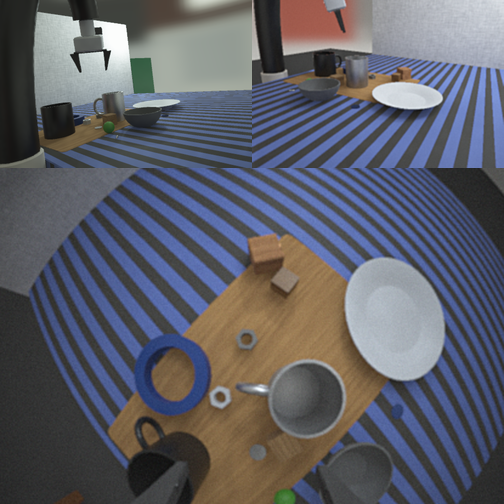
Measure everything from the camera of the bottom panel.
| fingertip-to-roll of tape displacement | left: 0.150 meters / up: 0.018 meters / forward: 0.176 meters |
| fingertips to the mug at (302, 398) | 0.184 meters |
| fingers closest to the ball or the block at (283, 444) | the block |
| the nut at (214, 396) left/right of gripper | left |
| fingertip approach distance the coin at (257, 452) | 0.153 meters |
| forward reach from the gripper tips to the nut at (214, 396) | 0.168 meters |
